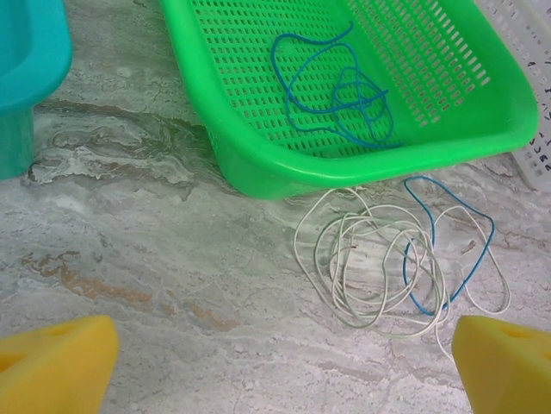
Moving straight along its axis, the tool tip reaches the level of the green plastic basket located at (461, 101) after 23 centimeters.
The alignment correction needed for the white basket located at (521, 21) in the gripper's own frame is 23 centimeters right and 9 centimeters up.
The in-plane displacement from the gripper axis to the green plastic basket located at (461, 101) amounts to 15 centimeters right and 3 centimeters up.
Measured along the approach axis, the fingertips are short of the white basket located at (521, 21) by 30 centimeters.
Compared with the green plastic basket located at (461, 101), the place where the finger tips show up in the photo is lower.
